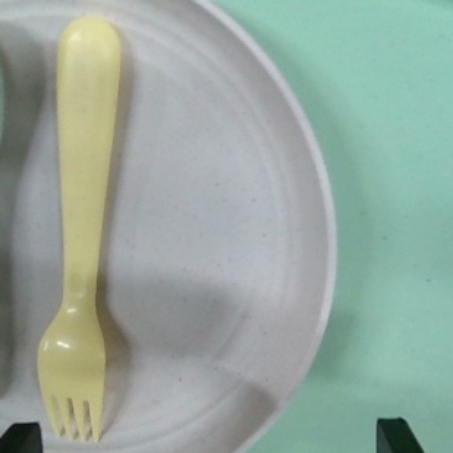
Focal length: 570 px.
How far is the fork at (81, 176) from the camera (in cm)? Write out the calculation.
True span ≈ 15.8 cm
Edge pixels: (68, 437), (90, 17)
Apparent span = √((90 − 68)² + (437 − 17)²) = 421 px
Depth = focal length × true span / apparent span = 570 × 15.8 / 421 = 21.4 cm
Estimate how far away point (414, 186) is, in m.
0.20
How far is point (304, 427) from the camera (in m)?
0.22
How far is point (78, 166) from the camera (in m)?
0.20
